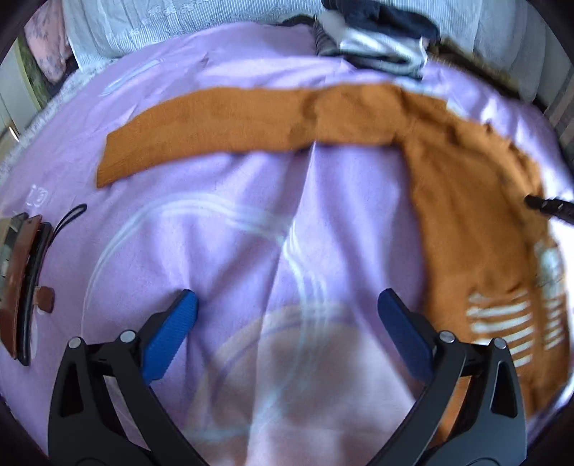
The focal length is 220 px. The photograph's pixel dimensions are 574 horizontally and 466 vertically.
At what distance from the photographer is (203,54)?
0.323 meters

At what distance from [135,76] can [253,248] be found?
517 millimetres

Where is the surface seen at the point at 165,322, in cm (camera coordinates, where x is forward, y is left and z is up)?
(7.7, 5.1, -3.8)

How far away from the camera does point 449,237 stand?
128mm

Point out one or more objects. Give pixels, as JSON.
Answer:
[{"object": "black strap", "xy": [64, 219]}]

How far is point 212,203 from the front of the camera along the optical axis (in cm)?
14.2

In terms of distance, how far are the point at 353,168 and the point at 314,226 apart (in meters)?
0.065

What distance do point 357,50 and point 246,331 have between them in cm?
40.5

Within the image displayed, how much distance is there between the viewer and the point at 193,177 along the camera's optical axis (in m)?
0.153

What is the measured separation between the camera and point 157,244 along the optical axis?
124mm

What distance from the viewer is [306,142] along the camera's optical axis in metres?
0.169

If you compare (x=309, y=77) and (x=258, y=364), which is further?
(x=309, y=77)

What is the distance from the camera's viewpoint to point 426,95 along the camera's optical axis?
0.214 m

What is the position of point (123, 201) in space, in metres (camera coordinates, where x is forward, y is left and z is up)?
(0.141, 0.131, 0.024)

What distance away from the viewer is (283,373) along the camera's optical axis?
0.092 metres

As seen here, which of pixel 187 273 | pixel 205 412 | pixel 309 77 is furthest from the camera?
pixel 309 77

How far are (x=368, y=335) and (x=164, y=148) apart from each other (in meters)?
0.197

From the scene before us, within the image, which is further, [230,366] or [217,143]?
[217,143]
